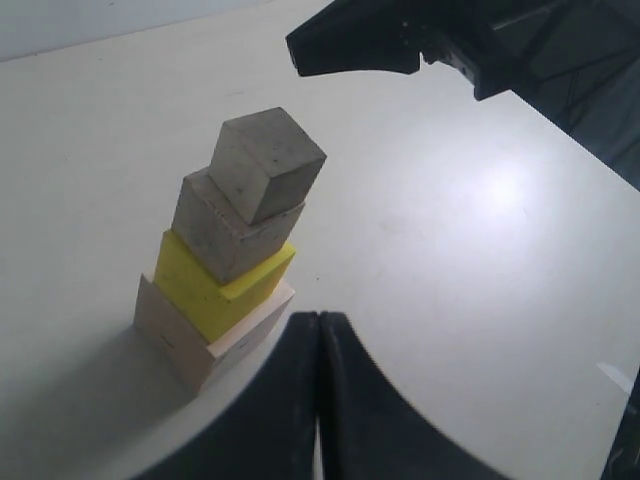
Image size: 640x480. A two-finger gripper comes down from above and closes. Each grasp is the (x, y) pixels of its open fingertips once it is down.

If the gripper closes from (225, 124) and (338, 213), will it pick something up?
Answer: Yes

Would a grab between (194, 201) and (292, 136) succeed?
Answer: Yes

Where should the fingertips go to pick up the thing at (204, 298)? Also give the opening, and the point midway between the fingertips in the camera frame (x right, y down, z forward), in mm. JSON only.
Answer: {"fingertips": [[192, 150], [327, 203]], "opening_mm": 78, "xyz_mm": [-31, -22, 269]}

